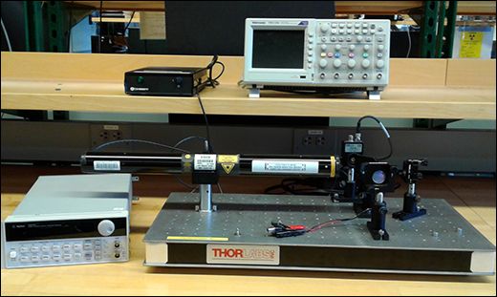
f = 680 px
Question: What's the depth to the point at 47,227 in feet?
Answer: 4.3ft

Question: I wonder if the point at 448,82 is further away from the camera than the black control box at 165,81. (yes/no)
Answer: Yes

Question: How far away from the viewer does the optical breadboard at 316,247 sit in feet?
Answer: 4.2ft

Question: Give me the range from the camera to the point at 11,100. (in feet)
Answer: 4.6ft

